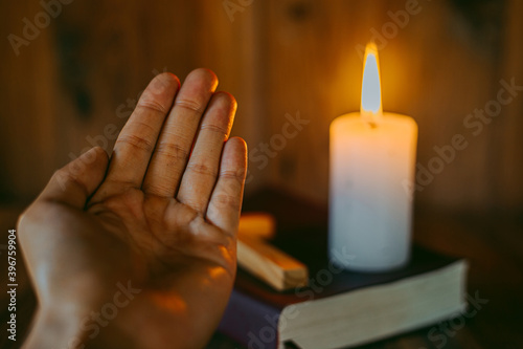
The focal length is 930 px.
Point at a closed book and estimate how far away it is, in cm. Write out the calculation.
Position in the image: (344, 301)
Edges: (223, 318), (463, 286)
Apparent size = sqrt((463 - 223)^2 + (318 - 286)^2) = 242 px
True size ≈ 16.8 cm
Distance from the camera = focal length * true size / apparent size = 930 * 16.8 / 242 = 64.6 cm
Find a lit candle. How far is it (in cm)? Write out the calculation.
Position in the image: (370, 180)
Edges: (368, 270), (372, 44)
Apparent size = sqrt((372 - 368)^2 + (270 - 44)^2) = 226 px
True size ≈ 16.6 cm
Distance from the camera = focal length * true size / apparent size = 930 * 16.6 / 226 = 68.3 cm
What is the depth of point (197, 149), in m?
0.63
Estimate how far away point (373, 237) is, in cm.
68.4
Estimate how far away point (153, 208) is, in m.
0.62
